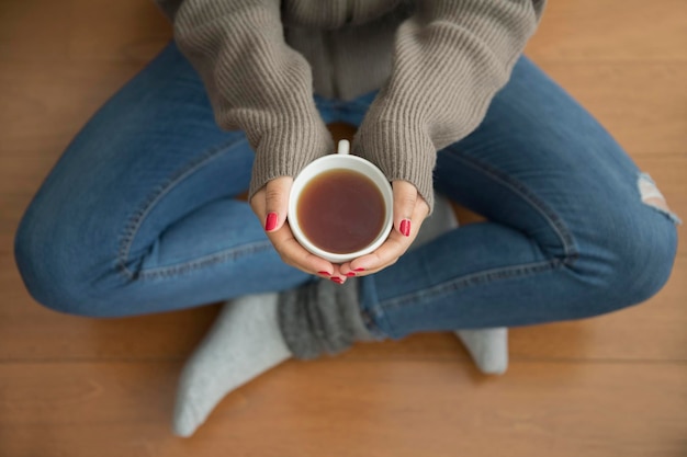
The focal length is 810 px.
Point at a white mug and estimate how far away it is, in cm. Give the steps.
Location: (340, 164)
Edges: (331, 262), (347, 140)
Size in pixels = sqrt((347 - 331)**2 + (262 - 140)**2) = 123 px
Real size ~ 11.1 cm
Depth = focal length * real size / size in pixels = 810 * 11.1 / 123 = 73.1 cm
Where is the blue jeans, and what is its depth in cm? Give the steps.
Location: (213, 241)
Edges: (32, 208), (674, 230)
Size in pixels = sqrt((674 - 32)**2 + (230 - 208)**2) = 642 px
Real size ~ 73.5 cm
Depth = focal length * real size / size in pixels = 810 * 73.5 / 642 = 92.7 cm
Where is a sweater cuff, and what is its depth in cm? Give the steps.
Location: (400, 152)
Edges: (363, 123), (432, 181)
Size in pixels = sqrt((432 - 363)**2 + (181 - 123)**2) = 90 px
Real size ~ 8.3 cm
Depth = focal length * real size / size in pixels = 810 * 8.3 / 90 = 74.7 cm
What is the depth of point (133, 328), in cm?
106.5
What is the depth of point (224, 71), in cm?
80.1
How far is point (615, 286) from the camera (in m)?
0.90
